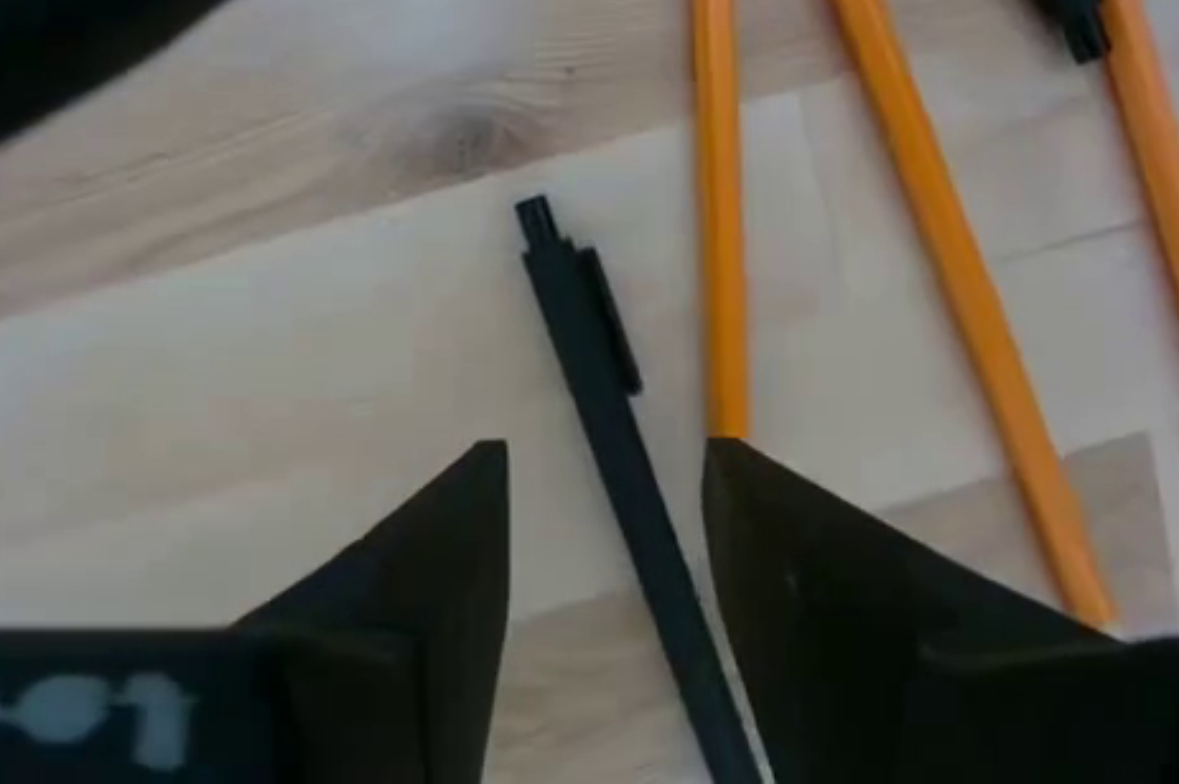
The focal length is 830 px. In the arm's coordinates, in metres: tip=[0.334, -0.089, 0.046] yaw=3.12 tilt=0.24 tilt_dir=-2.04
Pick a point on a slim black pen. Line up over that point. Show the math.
Slim black pen: pixel (612, 428)
Going straight down, the gripper lands at: (565, 395)
Offset right in the picture ~ 0.009 m
Offset up in the picture ~ -0.007 m
Picture right, in the arm's axes = (cos(yaw), sin(yaw)) = (cos(3.12), sin(3.12)) = (-1.000, 0.022)
Picture up, in the arm's axes = (-sin(yaw), cos(yaw)) = (-0.022, -1.000)
Move = offset right * picture right + offset up * picture up = 0.009 * (-1.000, 0.022) + (-0.007) * (-0.022, -1.000) = (-0.009, 0.007) m
Target = tip + move = (0.334, -0.089) + (-0.009, 0.007) = (0.325, -0.082) m
Length of the move = sqrt((-0.009)**2 + 0.007**2) = 0.011 m
Lined up to begin with (within 0.02 m)? 0.011 < 0.02, so yes
